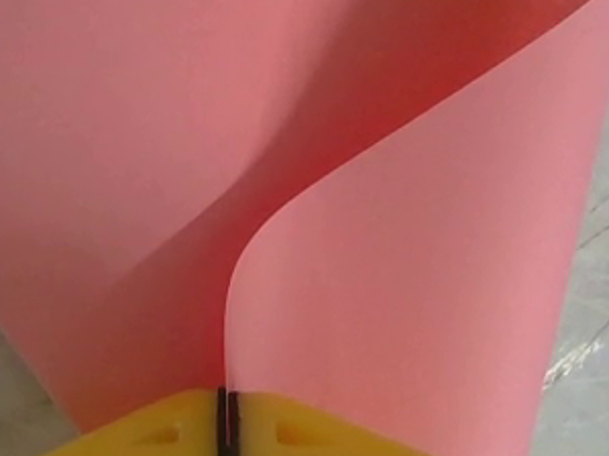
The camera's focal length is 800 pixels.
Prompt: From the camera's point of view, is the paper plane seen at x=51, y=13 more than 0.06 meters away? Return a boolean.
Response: True

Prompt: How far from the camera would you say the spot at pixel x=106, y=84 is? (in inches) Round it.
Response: 3

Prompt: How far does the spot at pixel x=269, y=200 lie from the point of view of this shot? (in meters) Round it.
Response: 0.10

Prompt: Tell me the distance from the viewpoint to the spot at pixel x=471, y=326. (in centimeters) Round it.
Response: 12

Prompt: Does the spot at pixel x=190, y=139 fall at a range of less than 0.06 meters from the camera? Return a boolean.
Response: False

